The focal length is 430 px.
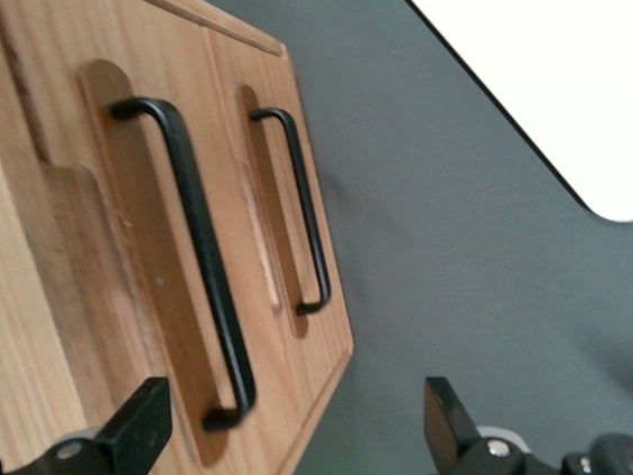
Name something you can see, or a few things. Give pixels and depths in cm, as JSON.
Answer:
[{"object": "cream tray", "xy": [561, 80], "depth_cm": 37.2}, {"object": "matching handle", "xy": [306, 208], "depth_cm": 34.0}, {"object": "thin black bar handle", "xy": [203, 259], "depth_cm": 20.3}]

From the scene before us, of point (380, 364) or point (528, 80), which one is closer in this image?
point (528, 80)

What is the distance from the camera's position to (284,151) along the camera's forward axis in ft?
1.280

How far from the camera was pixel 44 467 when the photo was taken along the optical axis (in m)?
0.094

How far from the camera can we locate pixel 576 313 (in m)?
0.414

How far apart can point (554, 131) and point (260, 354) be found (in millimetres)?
318

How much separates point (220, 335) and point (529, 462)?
5.85 inches

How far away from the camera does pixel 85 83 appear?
0.629 feet

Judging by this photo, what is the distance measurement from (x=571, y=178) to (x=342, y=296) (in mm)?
255

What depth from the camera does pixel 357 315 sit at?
49.3 cm

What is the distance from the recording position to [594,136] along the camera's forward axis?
14.70 inches

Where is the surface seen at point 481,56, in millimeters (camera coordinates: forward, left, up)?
(387, -149, 164)

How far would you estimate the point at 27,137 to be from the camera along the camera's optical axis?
0.163 metres

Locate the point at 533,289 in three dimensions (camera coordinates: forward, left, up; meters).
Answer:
(0.422, -0.215, -0.051)

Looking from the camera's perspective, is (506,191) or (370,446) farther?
(370,446)

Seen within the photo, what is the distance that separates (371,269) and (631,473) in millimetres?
390

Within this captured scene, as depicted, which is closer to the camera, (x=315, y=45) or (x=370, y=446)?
(x=315, y=45)

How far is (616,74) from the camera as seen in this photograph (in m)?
0.358
